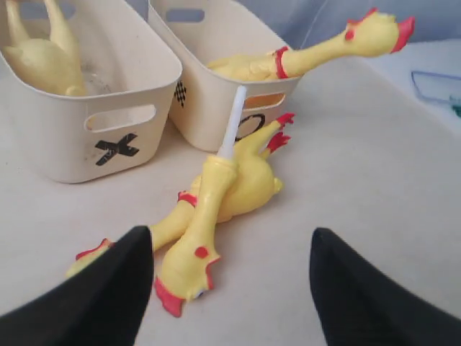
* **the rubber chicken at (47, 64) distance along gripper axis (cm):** 32.5
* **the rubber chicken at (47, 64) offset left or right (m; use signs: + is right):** -0.213
